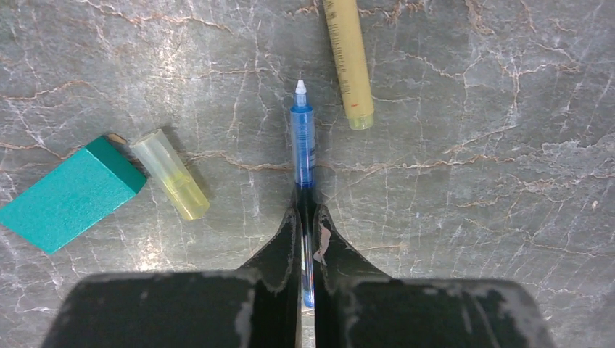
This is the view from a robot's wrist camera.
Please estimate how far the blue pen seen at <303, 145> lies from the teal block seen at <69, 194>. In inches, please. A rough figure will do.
about 4 in

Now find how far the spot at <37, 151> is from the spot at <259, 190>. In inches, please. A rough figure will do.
about 3 in

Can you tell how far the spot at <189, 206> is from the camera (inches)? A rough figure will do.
about 5 in

